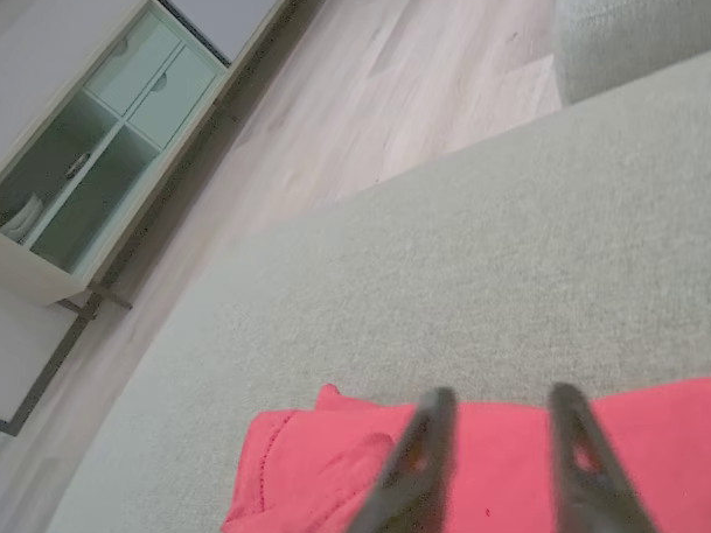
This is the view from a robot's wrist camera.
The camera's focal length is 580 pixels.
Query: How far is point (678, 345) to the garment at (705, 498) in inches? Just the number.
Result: 2.8
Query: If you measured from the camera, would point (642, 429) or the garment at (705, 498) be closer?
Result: garment at (705, 498)
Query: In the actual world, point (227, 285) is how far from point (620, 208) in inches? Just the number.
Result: 14.7
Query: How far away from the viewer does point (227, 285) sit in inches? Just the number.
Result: 21.1
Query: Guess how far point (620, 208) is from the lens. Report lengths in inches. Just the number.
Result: 9.2
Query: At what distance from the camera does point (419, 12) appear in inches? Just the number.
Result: 75.0
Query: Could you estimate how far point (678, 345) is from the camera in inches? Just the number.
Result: 6.7
